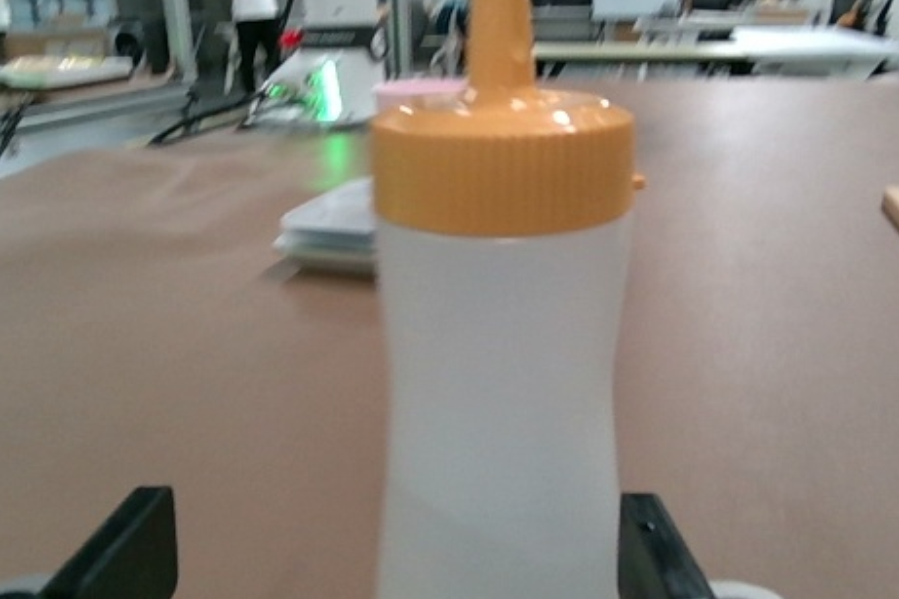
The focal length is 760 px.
Q1. the 3d offset from hand to the orange cap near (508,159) in hand frame
a) right: 2 centimetres; down: 8 centimetres; back: 3 centimetres
b) right: 2 centimetres; up: 8 centimetres; back: 3 centimetres
A1. b

